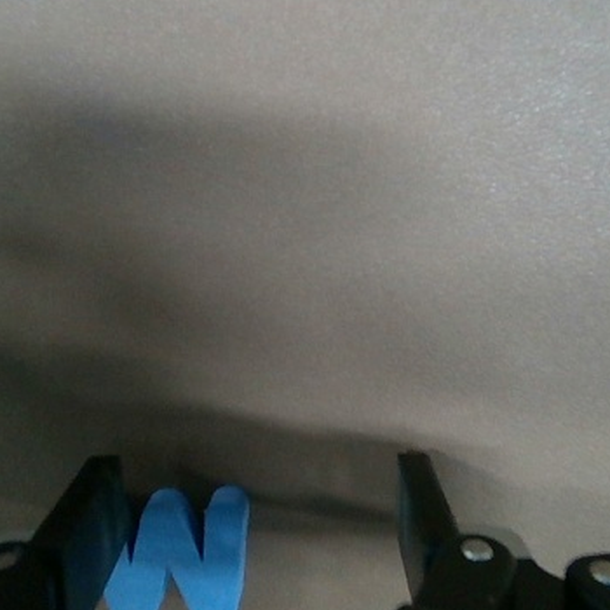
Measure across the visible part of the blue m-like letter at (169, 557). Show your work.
Physical size ≈ 2.8 cm
Opposite edges: (121, 557), (244, 557)
Size in pixels = 244 − 121 = 123 px
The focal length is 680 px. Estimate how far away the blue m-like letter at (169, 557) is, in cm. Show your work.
Distance from the camera = focal length × physical size ÷ size in pixels = 680 × 2.8 ÷ 123 = 15.5 cm
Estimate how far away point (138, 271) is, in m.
0.154
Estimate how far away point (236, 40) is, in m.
0.145
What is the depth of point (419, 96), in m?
0.144
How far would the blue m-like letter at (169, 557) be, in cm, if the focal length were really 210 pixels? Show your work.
Distance from the camera = focal length × physical size ÷ size in pixels = 210 × 2.8 ÷ 123 = 4.8 cm
